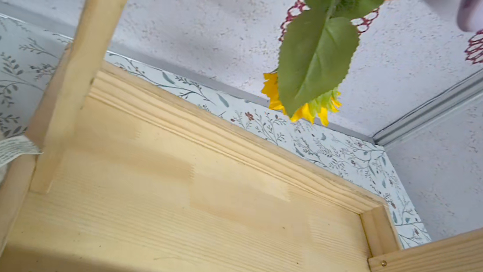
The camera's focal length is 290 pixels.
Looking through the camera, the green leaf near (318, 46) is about 23.0 centimetres away.
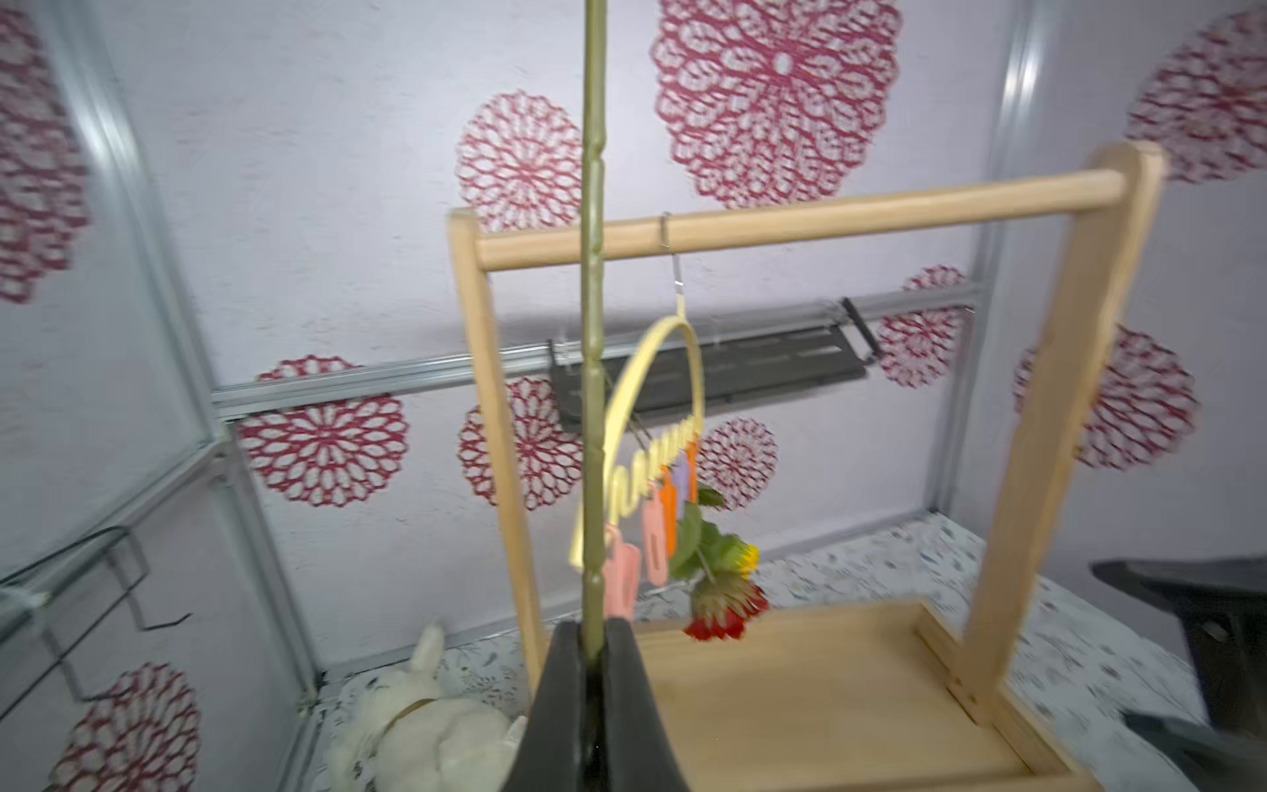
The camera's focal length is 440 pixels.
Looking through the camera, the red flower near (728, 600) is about 44.2 centimetres away.
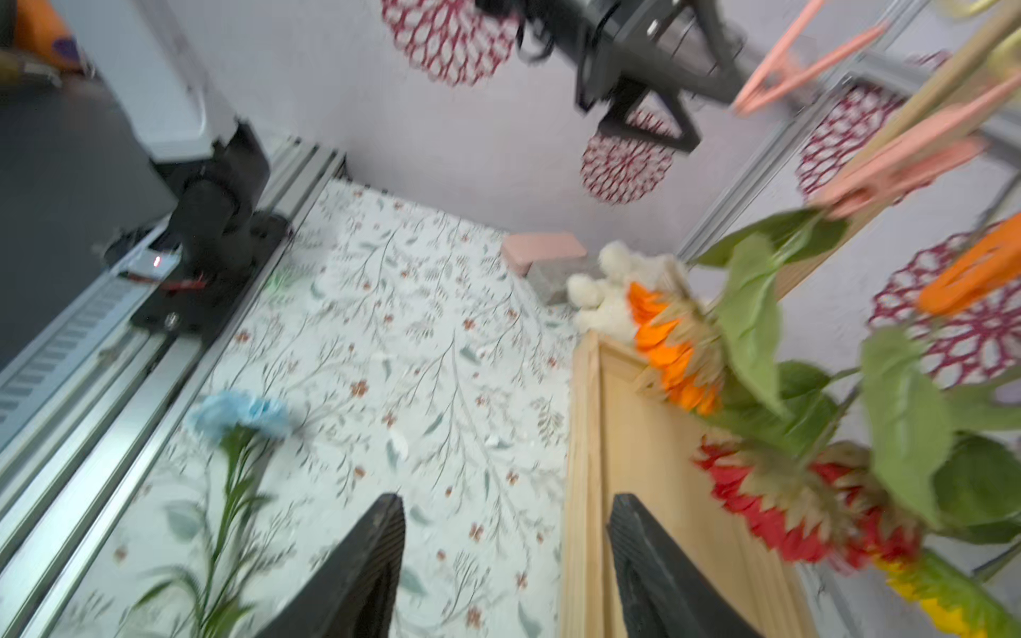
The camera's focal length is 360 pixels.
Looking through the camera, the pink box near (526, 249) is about 61.3 centimetres away.
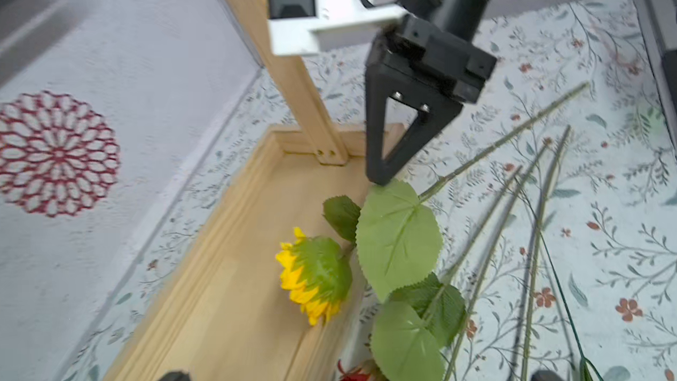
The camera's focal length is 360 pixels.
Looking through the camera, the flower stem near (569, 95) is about 46.5 centimetres away.
